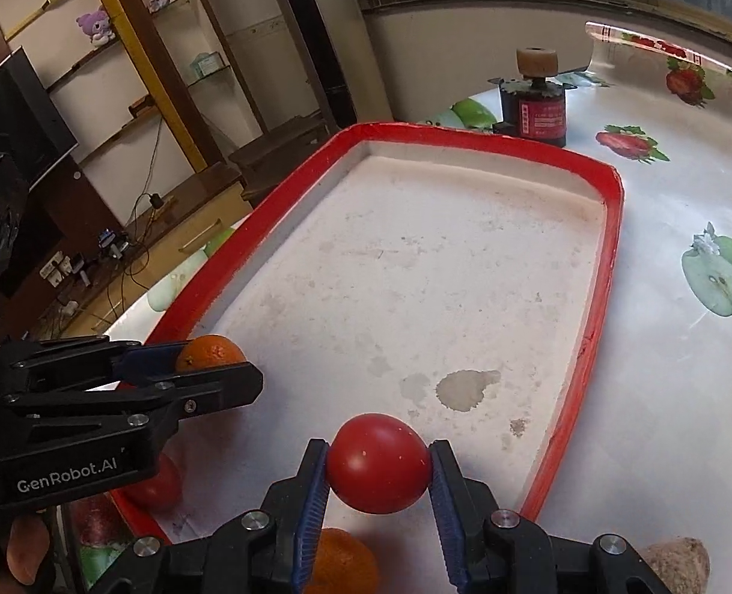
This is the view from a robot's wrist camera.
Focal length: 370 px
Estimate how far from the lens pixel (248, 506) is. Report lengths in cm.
Close to 13.7 cm.
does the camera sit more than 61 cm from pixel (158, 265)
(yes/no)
yes
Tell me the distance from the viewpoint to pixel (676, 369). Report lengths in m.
Roughly 0.125 m.
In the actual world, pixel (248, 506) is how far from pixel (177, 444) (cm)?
It's about 5.9 cm.
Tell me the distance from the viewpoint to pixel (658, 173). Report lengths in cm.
22.4 cm, roughly.
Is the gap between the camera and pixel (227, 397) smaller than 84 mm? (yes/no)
no
